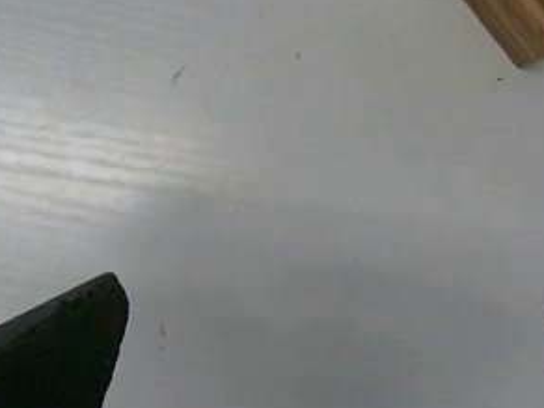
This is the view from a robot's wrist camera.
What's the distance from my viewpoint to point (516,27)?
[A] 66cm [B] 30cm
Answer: B
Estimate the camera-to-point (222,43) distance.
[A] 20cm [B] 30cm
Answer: B
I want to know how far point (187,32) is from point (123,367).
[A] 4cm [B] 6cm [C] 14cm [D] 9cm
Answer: C
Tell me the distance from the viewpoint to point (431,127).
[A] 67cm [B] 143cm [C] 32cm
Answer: C
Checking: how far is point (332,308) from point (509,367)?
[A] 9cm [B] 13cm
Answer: A
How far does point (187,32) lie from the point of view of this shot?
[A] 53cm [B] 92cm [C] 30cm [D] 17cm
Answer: C
